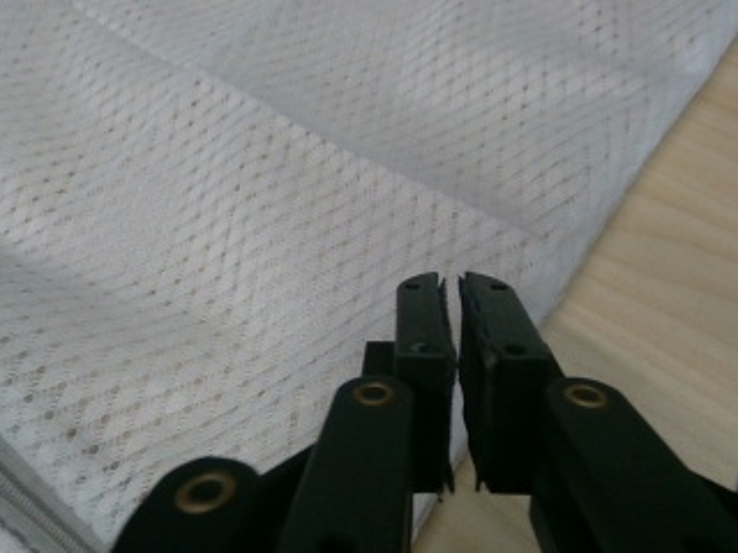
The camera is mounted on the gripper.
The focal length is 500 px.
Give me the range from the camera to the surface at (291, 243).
5.9 in

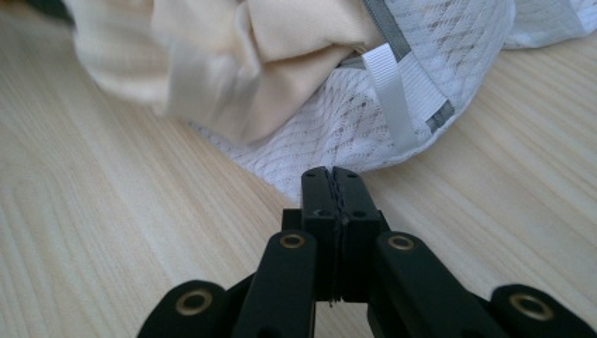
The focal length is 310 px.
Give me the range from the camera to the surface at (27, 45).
7.2 in

